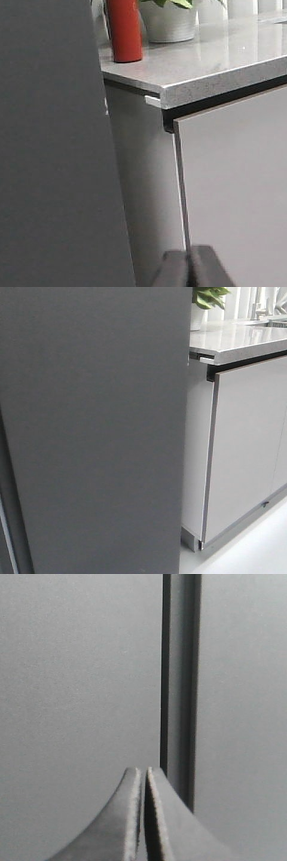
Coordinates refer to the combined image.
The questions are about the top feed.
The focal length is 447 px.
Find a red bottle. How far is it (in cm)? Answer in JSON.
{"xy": [120, 6], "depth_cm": 92.6}
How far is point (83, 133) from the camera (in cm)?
65.7
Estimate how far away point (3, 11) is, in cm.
55.5
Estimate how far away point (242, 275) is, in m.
1.034
